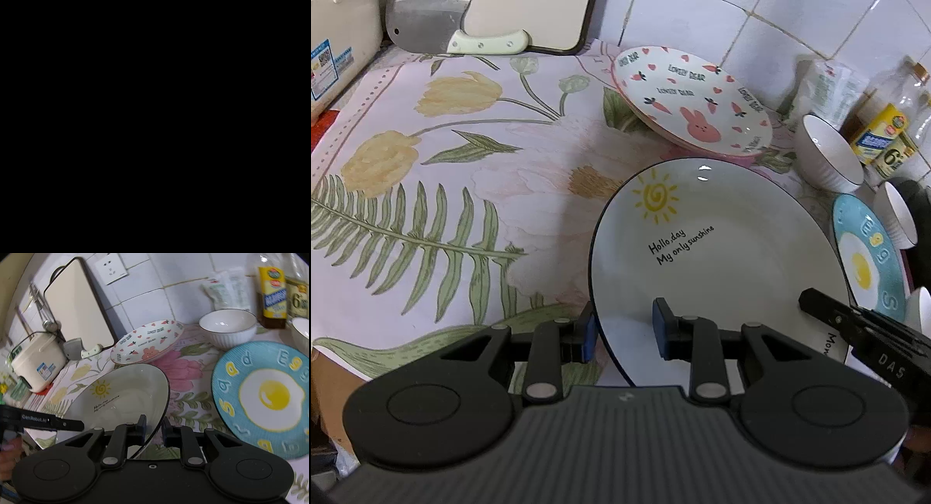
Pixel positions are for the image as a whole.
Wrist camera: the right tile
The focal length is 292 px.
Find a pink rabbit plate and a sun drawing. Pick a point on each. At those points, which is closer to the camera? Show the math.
Pink rabbit plate: at (693, 112), depth ~ 31.0 cm
Sun drawing: at (655, 196), depth ~ 19.1 cm
Comparison: 19.1 < 31.0
Answer: sun drawing
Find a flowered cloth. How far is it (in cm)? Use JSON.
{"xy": [446, 174], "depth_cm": 20.6}
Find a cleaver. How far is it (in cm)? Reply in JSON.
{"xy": [458, 30], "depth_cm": 25.6}
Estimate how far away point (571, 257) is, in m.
0.203
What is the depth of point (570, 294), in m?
0.192
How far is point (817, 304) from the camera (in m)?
0.168
